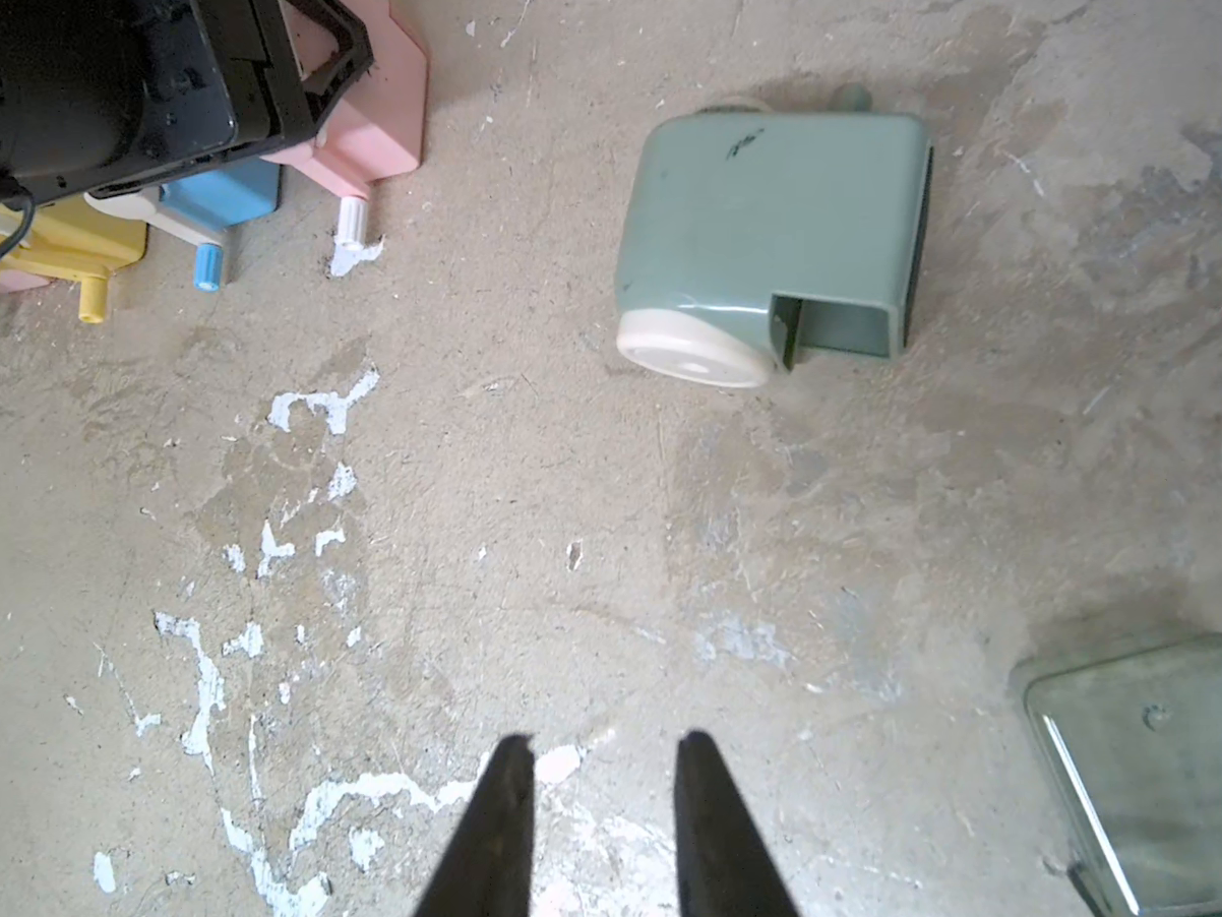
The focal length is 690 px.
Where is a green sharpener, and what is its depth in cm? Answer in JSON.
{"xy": [774, 234], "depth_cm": 17.9}
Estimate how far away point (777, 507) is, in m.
0.22
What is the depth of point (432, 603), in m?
0.26
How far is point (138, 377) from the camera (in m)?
0.35
